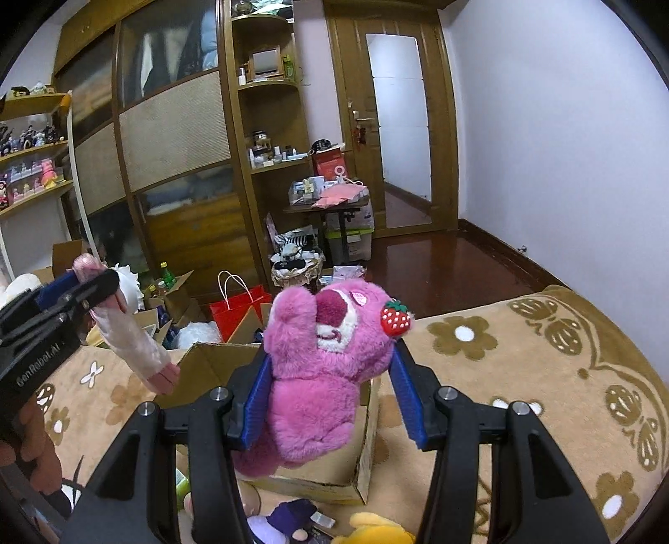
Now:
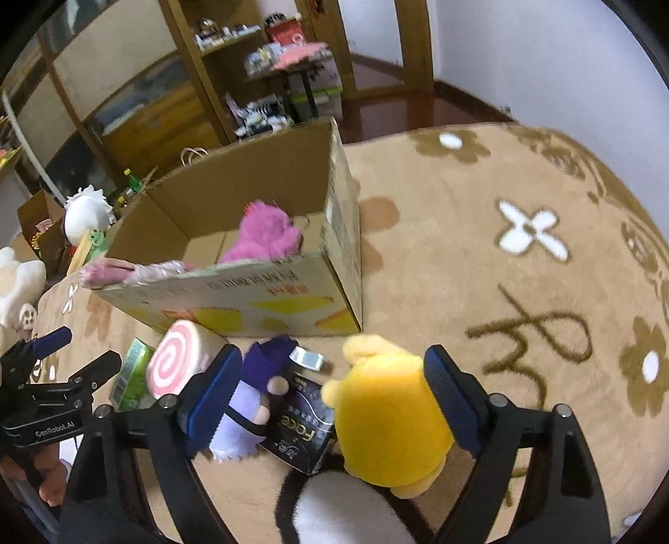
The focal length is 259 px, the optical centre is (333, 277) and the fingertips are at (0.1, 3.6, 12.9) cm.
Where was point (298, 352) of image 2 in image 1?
[316, 515]
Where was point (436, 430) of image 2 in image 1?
out of view
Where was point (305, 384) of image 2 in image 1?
[319, 534]
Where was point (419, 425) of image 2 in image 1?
out of view
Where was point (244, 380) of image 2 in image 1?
[275, 527]
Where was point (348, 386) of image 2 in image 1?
[353, 542]
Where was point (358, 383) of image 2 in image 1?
[358, 540]
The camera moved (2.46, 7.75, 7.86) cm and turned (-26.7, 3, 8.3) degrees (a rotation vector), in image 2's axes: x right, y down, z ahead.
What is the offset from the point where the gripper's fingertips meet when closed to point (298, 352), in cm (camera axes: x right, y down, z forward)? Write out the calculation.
Match in image 1: (316, 515)
Lens distortion: too large to triangulate
Depth ≈ 17.6 cm
Right of the camera ≈ -2.5 cm
Down from the camera ≈ 5.3 cm
From the fingertips = (right, down, depth) - fingertips = (-2.5, 5.3, 17.6) - (0.1, 3.6, 12.9) = (-2.6, 1.7, 4.7) cm
Between the fingers? no
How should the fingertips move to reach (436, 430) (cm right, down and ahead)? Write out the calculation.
Match in image 1: out of view, so can't triangulate
Depth ≈ 11.8 cm
Right of the camera ≈ 5.7 cm
Down from the camera ≈ 8.5 cm
From the fingertips = (right, down, depth) - fingertips = (5.7, 8.5, 11.8) - (0.1, 3.6, 12.9) = (5.6, 4.9, -1.1) cm
Between the fingers? no
